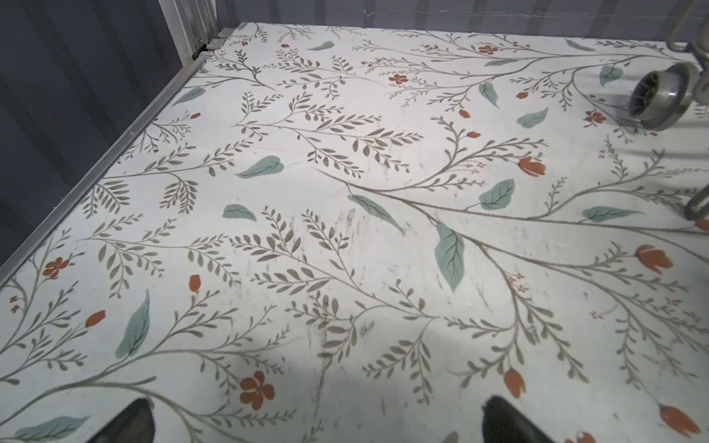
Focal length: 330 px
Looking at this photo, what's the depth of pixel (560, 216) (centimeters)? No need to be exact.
20 centimeters
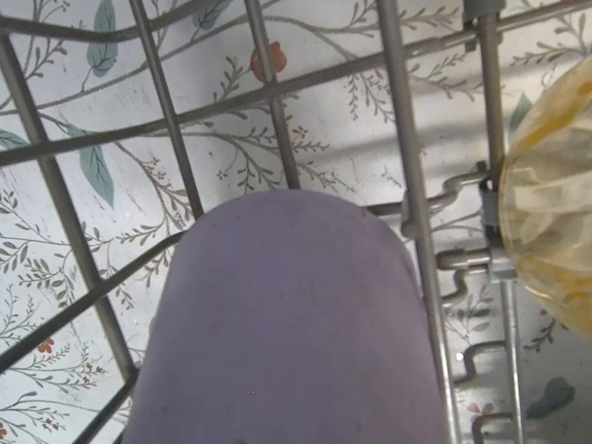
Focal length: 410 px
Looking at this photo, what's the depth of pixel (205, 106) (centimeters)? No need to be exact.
18 centimeters
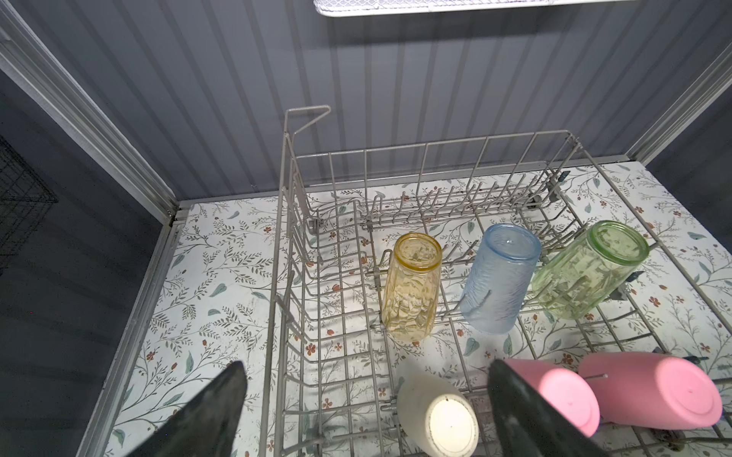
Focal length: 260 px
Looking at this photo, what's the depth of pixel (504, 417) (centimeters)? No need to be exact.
8 centimeters
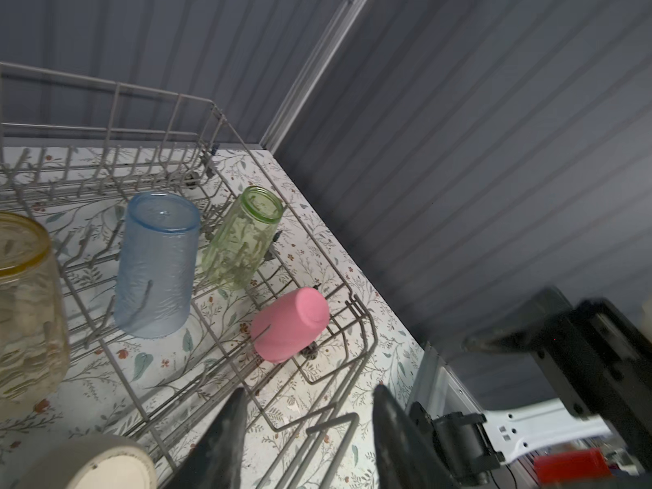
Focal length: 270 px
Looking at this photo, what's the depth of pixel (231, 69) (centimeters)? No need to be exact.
57 centimeters
